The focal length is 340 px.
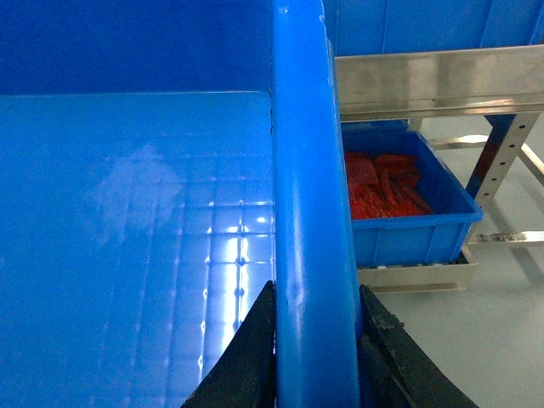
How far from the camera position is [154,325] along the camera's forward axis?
8.59 inches

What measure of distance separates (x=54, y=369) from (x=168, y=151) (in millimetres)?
164

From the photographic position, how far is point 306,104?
0.291 feet

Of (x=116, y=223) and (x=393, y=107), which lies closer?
(x=116, y=223)

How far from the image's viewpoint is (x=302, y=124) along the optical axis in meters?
0.087

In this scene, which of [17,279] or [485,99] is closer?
[17,279]

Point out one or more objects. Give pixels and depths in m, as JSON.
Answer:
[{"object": "perforated leg", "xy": [501, 162], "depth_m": 0.791}]

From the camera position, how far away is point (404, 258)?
2.766 feet

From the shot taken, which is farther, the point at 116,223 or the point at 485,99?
the point at 485,99

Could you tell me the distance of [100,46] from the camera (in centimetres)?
24.3

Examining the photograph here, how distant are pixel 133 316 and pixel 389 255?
722mm

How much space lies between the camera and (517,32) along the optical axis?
18.33 inches

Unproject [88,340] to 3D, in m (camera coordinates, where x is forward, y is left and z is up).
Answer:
(0.215, 0.121, -0.083)

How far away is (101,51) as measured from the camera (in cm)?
24.8

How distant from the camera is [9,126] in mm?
275

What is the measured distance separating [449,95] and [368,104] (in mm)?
116

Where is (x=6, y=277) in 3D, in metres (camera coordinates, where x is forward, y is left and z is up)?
(0.230, 0.186, -0.046)

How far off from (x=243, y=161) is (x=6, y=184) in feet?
0.592
